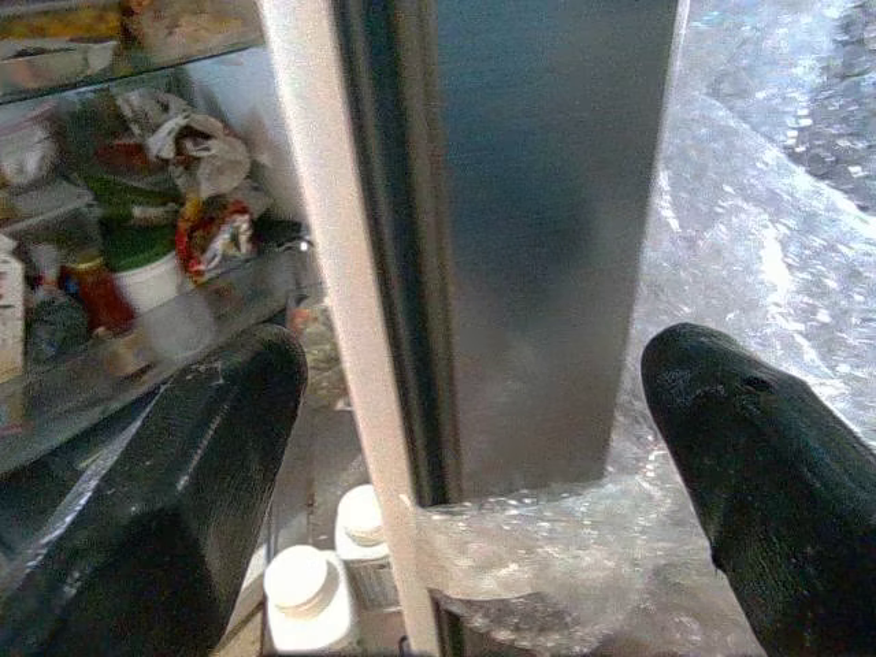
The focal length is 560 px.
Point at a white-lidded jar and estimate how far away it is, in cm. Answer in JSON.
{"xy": [311, 609], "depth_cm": 34.7}
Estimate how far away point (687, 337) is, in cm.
9.3
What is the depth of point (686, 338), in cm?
9.3
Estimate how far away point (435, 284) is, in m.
0.116
